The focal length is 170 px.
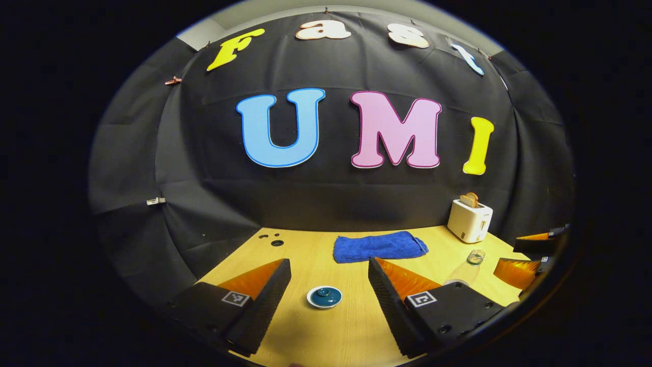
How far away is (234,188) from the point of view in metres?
0.648

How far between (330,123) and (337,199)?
0.326 metres

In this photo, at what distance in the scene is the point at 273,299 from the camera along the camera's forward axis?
0.088 metres

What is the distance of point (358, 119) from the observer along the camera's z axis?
0.503 m

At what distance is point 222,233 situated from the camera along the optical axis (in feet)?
2.289

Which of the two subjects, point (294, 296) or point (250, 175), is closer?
point (294, 296)

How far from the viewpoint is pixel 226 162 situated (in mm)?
597

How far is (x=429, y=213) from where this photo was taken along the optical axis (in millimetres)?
619

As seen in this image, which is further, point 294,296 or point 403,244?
point 403,244

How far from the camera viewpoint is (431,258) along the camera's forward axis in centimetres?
42.8

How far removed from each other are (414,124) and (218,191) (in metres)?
0.892

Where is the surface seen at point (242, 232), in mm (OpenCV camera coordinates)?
(-430, 269, 738)

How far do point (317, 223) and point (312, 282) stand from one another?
32.8 cm

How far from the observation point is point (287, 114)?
20.13 inches

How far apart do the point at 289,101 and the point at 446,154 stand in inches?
24.88

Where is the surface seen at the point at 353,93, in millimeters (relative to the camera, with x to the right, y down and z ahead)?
(93, -360, 464)

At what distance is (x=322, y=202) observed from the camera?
64.6cm

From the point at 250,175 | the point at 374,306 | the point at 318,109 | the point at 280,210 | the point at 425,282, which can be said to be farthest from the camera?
the point at 280,210

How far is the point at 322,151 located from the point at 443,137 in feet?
1.555

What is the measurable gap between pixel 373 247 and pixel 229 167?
2.234 ft

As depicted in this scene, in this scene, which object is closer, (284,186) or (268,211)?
(284,186)

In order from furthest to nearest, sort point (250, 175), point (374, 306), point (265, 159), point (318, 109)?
point (250, 175), point (265, 159), point (318, 109), point (374, 306)

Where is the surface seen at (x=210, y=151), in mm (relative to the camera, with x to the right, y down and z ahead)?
(-510, -177, 577)
